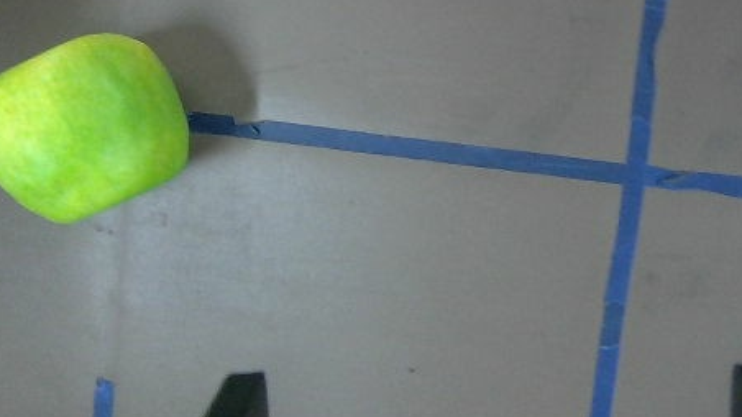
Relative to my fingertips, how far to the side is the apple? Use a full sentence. The side offset from the fingertips to the apple works out to 6.1 inches left.
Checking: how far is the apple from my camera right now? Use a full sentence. The apple lies at roughly 11.9 inches from the camera.
